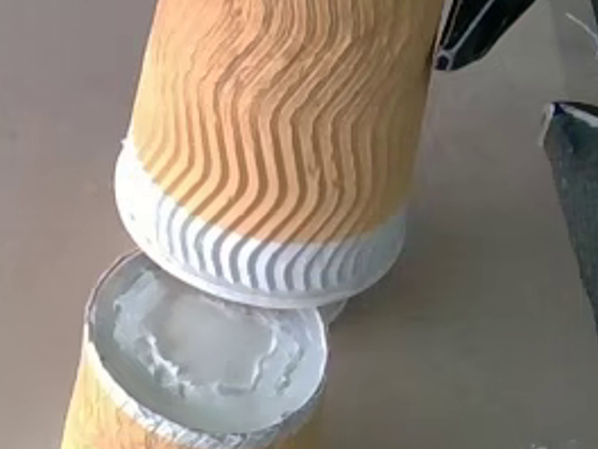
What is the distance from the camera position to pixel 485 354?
308mm

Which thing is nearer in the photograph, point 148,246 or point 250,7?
point 250,7

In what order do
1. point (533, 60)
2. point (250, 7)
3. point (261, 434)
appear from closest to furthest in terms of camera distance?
point (250, 7), point (261, 434), point (533, 60)

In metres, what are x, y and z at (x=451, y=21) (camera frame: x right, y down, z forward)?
(0.034, -0.046, 0.205)

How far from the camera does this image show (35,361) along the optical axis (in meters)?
0.268

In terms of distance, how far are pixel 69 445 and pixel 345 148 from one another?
106 millimetres

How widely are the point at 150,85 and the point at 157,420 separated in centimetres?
7.2

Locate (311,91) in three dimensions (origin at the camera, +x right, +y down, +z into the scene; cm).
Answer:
(0.2, -2.6, 17.4)

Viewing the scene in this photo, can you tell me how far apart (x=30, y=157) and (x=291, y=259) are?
0.167 m

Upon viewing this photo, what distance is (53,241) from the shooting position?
302 millimetres

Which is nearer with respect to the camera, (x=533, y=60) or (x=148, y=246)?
(x=148, y=246)

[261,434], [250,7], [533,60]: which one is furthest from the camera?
[533,60]

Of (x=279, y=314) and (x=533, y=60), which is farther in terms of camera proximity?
(x=533, y=60)

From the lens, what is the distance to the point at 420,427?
28.3cm

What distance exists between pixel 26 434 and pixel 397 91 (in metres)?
0.146

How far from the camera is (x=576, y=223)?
102mm

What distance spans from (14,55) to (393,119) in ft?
0.760

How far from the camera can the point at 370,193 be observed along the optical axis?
0.637ft

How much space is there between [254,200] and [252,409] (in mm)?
46

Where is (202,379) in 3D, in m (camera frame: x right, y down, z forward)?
(-0.022, 0.034, 0.203)

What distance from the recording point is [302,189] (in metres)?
0.187

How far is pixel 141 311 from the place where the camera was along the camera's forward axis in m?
0.211

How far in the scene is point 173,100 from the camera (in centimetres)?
18.4
